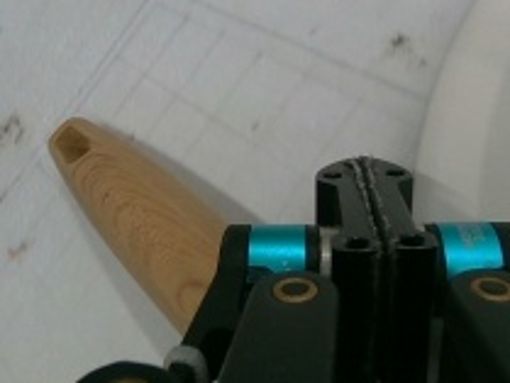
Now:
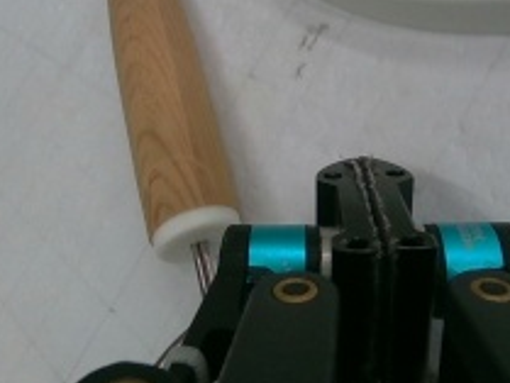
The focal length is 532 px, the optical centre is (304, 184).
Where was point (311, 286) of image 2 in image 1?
on the gripper
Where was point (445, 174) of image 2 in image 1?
moved
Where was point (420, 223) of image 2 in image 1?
on the gripper
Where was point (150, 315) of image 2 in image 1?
out of view
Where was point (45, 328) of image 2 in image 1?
out of view
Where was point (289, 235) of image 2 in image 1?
on the gripper
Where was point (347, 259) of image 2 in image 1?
on the gripper
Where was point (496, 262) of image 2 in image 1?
on the gripper
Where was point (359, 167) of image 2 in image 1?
on the gripper
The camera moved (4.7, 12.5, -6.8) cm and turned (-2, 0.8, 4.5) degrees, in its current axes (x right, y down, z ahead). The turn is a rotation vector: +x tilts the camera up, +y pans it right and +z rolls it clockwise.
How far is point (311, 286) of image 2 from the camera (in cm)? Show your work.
Same point in image 1: it moves with the camera, so can't triangulate
Depth ≈ 6.9 cm
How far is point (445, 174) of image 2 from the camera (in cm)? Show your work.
Same point in image 1: it moved, so can't triangulate
Depth ≈ 10.8 cm
